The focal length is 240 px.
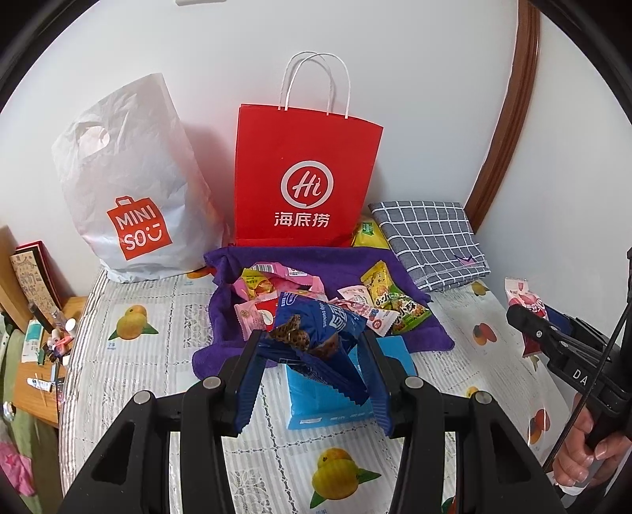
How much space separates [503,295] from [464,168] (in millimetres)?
398

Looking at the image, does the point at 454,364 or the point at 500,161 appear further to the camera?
the point at 500,161

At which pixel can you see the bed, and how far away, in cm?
(158, 369), 25.1 cm

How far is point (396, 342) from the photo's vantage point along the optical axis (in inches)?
11.17

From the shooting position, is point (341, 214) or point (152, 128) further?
point (341, 214)

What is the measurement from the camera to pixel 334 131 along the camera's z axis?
0.313 meters

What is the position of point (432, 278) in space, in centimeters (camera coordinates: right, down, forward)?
(24.5, 0.8, 44.7)

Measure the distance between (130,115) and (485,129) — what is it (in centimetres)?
79.0

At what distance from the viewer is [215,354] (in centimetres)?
25.5

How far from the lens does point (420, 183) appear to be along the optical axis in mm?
547

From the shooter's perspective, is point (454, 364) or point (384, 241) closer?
point (454, 364)

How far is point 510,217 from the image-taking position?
1.721ft

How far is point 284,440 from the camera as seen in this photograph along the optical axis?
22.4cm

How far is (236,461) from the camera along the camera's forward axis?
0.193 meters

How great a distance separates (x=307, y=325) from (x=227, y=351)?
0.596 ft

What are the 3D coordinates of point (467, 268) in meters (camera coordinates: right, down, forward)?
(0.384, -0.014, 0.509)

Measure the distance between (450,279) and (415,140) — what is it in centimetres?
32.4

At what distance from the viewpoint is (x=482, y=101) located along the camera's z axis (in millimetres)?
397
